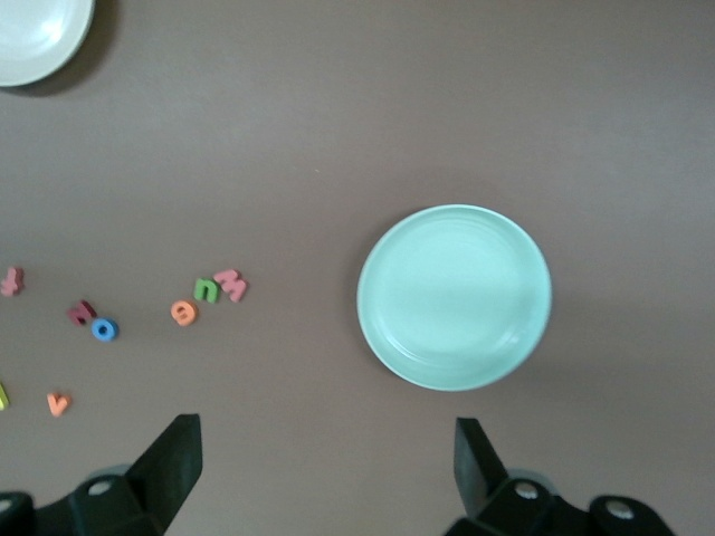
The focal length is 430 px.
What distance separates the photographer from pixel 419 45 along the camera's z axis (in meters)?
0.42

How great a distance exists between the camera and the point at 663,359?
1.561 ft

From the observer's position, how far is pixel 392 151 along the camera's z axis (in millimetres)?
443

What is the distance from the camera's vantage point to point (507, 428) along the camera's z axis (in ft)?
1.63

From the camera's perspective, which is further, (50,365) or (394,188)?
(50,365)

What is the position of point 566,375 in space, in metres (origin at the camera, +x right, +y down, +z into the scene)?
(0.232, 0.119, 0.483)

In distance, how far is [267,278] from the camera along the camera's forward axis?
1.552 ft

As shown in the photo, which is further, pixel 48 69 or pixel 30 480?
pixel 30 480

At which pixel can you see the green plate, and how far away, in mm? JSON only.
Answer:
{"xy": [454, 296], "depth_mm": 466}

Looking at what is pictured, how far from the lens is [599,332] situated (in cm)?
47.2

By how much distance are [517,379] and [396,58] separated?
1.203ft

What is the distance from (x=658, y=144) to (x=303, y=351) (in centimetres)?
43.1

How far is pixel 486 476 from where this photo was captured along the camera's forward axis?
11.4 cm

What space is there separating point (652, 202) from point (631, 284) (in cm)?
8.8

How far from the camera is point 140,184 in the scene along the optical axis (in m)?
0.46

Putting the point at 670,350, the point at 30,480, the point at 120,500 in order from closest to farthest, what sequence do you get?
the point at 120,500 < the point at 670,350 < the point at 30,480

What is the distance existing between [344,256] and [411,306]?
3.56 inches

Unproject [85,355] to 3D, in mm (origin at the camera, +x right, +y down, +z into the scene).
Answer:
(-319, 100, 497)
